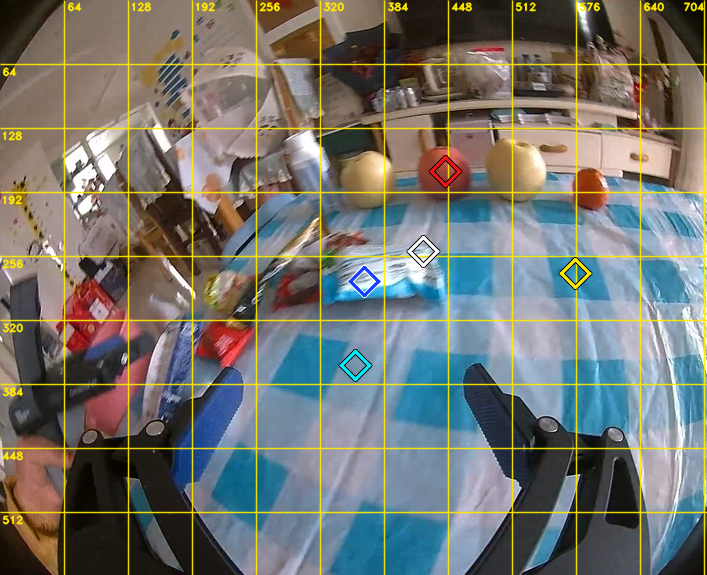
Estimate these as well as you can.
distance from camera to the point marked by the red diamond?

0.308 metres

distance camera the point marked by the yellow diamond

0.185 metres

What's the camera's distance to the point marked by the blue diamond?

0.203 metres

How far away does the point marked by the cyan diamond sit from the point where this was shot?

0.205 metres

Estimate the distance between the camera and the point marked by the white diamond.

0.219 metres

